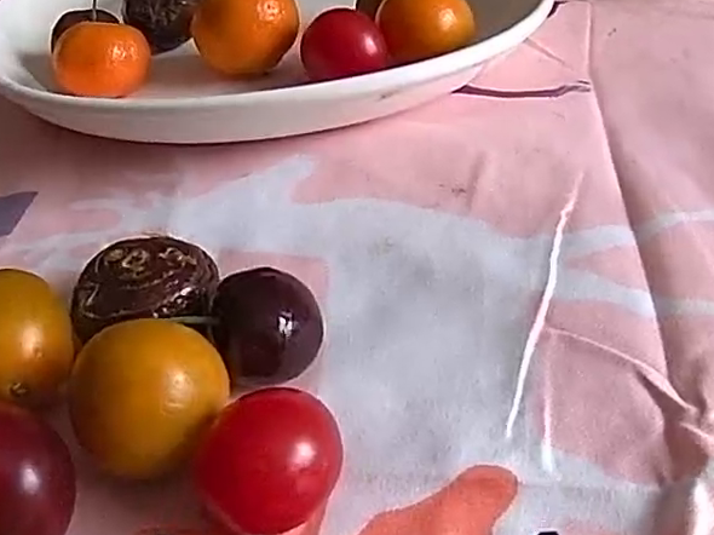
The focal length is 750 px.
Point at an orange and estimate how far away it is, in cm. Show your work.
Location: (145, 384)
Edges: (97, 462), (186, 325)
Apparent span = √((186 - 97)² + (462 - 325)²) = 163 px
Real span ≈ 3.6 cm
Depth = focal length × real span / apparent span = 750 × 3.6 / 163 = 16.6 cm
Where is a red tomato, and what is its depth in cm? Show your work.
Location: (274, 454)
Edges: (226, 525), (313, 396)
Apparent span = √((313 - 226)² + (525 - 396)²) = 156 px
Real span ≈ 3.2 cm
Depth = focal length × real span / apparent span = 750 × 3.2 / 156 = 15.4 cm
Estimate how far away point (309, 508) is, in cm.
14.9
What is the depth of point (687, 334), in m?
0.187
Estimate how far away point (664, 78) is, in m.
0.280
